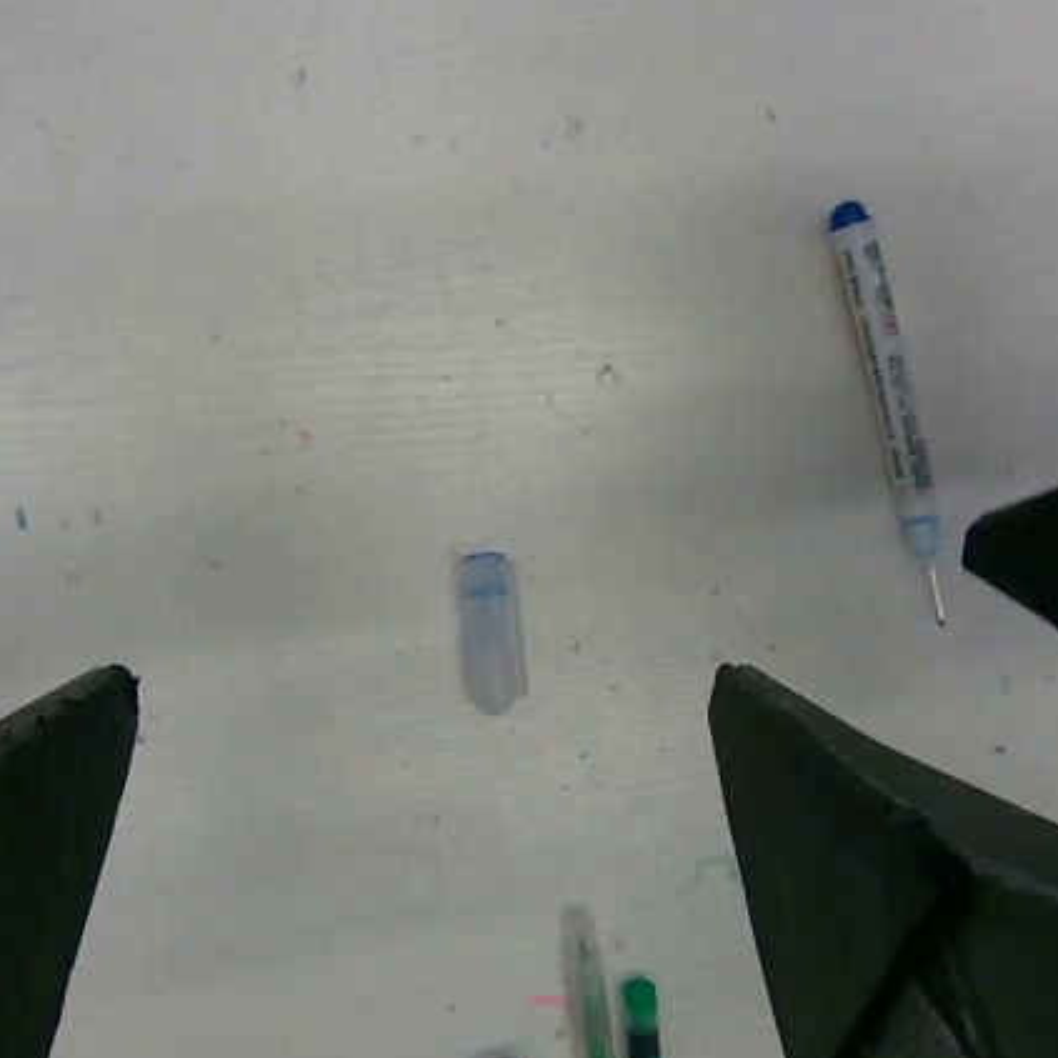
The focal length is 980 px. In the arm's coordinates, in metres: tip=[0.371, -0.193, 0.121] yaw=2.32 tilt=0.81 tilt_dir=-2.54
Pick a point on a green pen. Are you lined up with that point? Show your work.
Green pen: at (589, 991)
Spot straight below the gripper: (389, 596)
Gap right in the image ≈ 0.056 m
Gap up in the image ≈ -0.115 m
Image right, in the arm's axes = (cos(yaw), sin(yaw)) = (cos(2.32), sin(2.32)) = (-0.681, 0.732)
Image up, in the arm's axes = (-sin(yaw), cos(yaw)) = (-0.732, -0.681)
Move = gap right × image right + gap up × image up = 0.056 × (-0.681, 0.732) + (-0.115) × (-0.732, -0.681) = (0.046, 0.119) m
New position = tip + move = (0.371, -0.193) + (0.046, 0.119) = (0.417, -0.074) m
Distance to move = √(0.046² + 0.119²) = 0.128 m
Lined up (within 0.02 m)? 0.128 ≥ 0.02, so no
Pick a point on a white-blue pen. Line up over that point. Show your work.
White-blue pen: at (889, 376)
Spot straight below the gripper: (389, 596)
Gap right in the image ≈ 0.141 m
Gap up in the image ≈ 0.061 m
Image right, in the arm's axes = (cos(yaw), sin(yaw)) = (cos(2.32), sin(2.32)) = (-0.681, 0.732)
Image up, in the arm's axes = (-sin(yaw), cos(yaw)) = (-0.732, -0.681)
Move = gap right × image right + gap up × image up = 0.141 × (-0.681, 0.732) + 0.061 × (-0.732, -0.681) = (-0.141, 0.062) m
New position = tip + move = (0.371, -0.193) + (-0.141, 0.062) = (0.230, -0.131) m
Distance to move = √((-0.141)² + 0.062²) = 0.154 m
Lined up to begin with (within 0.02 m)? 0.154 ≥ 0.02, so no
